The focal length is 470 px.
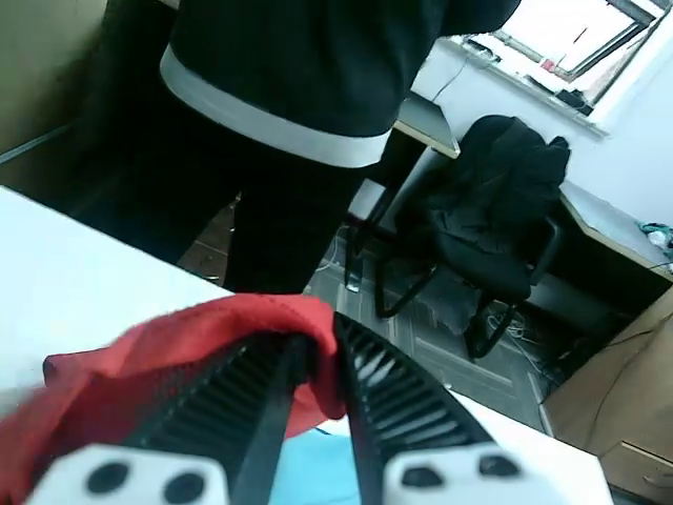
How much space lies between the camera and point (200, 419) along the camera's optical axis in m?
0.09

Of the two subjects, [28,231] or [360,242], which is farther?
[360,242]

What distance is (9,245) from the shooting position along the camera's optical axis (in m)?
0.44

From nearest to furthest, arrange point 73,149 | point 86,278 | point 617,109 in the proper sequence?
point 86,278, point 73,149, point 617,109

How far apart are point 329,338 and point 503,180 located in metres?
1.90

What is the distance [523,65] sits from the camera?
1.88 metres

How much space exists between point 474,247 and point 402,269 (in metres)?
0.49

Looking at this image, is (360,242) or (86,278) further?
(360,242)

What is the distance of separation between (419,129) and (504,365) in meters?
1.08

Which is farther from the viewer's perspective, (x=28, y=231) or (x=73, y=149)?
(x=73, y=149)

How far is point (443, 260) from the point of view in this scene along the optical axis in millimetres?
1646

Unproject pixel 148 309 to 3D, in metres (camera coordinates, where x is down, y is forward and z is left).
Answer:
(0.056, 0.463, 0.194)

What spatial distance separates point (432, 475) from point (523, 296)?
177.5 cm

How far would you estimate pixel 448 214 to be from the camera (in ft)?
6.10

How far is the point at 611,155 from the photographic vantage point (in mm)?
1964

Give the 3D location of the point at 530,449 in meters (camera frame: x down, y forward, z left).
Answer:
(0.232, 0.560, -0.215)

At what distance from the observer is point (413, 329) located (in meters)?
1.89

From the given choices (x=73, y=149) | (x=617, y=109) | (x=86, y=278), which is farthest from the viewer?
(x=617, y=109)

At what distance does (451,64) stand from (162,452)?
1985 mm

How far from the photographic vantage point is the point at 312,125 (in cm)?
65.6

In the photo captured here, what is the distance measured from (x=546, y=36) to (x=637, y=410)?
4.543 ft

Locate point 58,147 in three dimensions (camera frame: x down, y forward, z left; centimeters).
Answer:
(-31.8, 144.1, 87.6)

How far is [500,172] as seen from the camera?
6.186 ft
